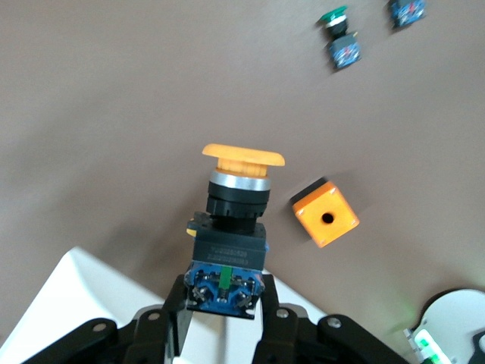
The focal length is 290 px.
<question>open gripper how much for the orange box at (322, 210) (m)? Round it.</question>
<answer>A gripper closing on the orange box at (322, 210) needs an opening of about 0.08 m.</answer>
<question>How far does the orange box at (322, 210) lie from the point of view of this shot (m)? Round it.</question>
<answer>The range from the camera to the orange box at (322, 210) is 0.46 m.</answer>
